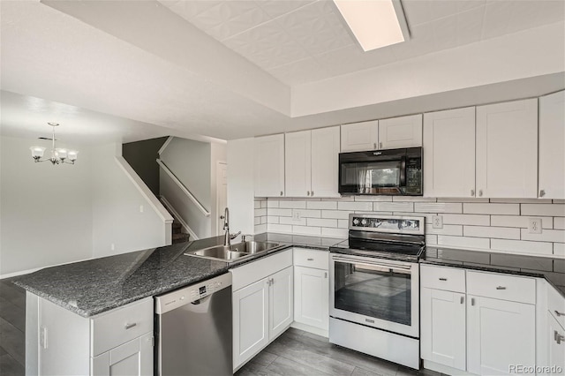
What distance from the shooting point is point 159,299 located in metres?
1.56

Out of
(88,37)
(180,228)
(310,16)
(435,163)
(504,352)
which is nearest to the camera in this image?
(88,37)

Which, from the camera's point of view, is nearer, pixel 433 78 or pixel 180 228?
pixel 433 78

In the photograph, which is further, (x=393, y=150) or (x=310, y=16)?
(x=393, y=150)

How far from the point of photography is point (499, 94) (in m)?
2.04

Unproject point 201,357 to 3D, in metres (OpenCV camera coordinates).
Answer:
(-0.52, 1.09, 1.82)

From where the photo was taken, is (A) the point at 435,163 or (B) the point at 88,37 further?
(A) the point at 435,163

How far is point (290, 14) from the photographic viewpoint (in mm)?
1571

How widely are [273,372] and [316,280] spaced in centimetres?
86

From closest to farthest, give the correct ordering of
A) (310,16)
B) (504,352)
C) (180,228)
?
(310,16) < (504,352) < (180,228)

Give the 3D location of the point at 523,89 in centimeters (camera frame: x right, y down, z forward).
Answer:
(164, -67, 193)

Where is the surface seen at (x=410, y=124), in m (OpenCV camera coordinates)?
(1.15, -0.57, 2.54)

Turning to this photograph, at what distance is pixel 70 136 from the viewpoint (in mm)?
4699

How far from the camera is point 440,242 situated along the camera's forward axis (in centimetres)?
264

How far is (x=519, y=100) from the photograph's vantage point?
7.00 feet

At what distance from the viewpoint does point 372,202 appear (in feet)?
9.75

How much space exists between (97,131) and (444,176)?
475cm

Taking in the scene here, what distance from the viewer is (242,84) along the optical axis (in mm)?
2051

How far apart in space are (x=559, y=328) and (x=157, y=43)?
2719 millimetres

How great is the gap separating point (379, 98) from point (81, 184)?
590 cm

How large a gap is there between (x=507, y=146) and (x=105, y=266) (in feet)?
10.1

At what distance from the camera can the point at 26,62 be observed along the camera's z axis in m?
1.46

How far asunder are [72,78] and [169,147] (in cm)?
508
